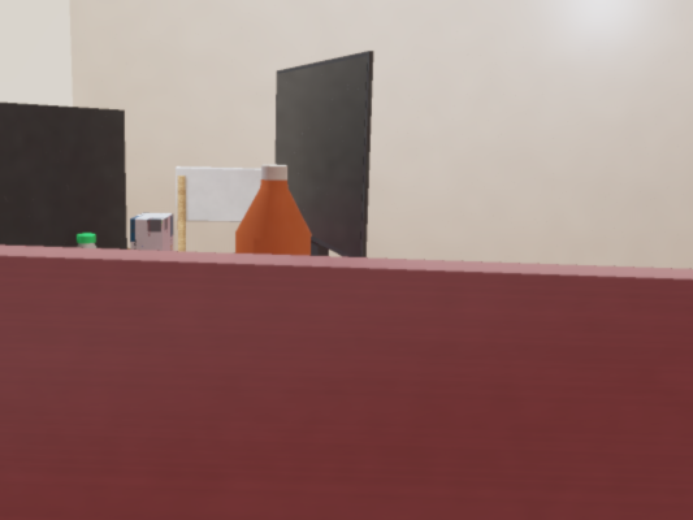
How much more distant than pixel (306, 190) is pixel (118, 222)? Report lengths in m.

0.30 m

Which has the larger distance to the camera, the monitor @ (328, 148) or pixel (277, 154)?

Pixel (277, 154)

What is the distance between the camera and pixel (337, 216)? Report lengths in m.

1.41 m

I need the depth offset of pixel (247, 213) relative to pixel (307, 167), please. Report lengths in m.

-0.76 m

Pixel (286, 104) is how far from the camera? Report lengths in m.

1.72 m

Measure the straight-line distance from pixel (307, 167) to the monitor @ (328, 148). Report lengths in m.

0.14 m

